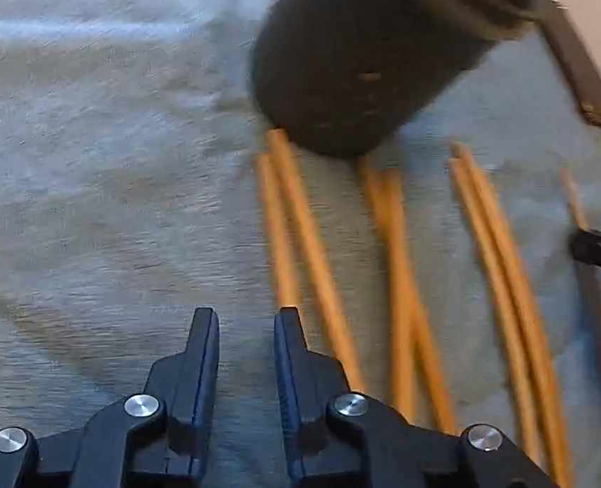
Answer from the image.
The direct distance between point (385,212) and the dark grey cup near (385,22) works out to 8.5 cm.
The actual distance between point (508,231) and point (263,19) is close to 16.7 cm.
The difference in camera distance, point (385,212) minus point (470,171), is -3.3 cm.
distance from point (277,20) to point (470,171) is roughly 12.6 cm
